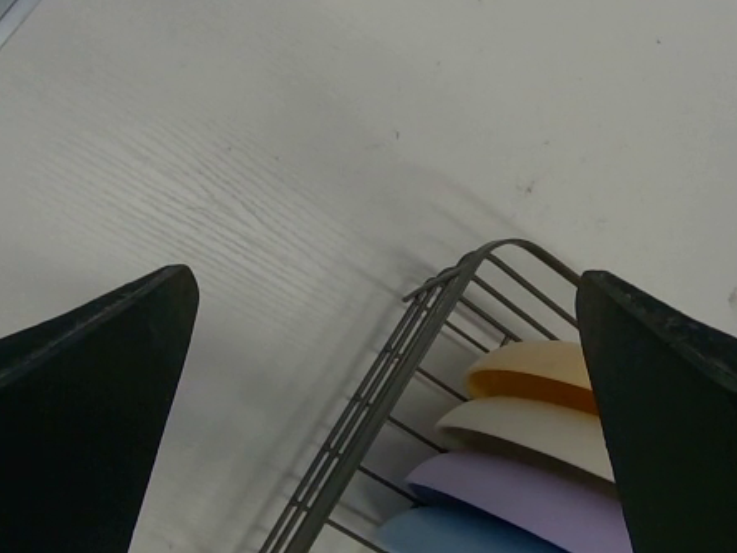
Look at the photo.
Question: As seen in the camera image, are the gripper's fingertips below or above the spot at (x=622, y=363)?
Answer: Above.

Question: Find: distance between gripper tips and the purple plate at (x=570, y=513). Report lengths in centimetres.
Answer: 13.3 cm.

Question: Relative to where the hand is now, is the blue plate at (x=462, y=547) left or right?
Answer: Right.

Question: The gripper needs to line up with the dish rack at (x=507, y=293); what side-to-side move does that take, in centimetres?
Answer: 6.5 cm to the right.

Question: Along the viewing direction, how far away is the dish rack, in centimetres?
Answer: 40.3 cm.

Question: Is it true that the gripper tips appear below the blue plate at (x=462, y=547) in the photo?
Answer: No.

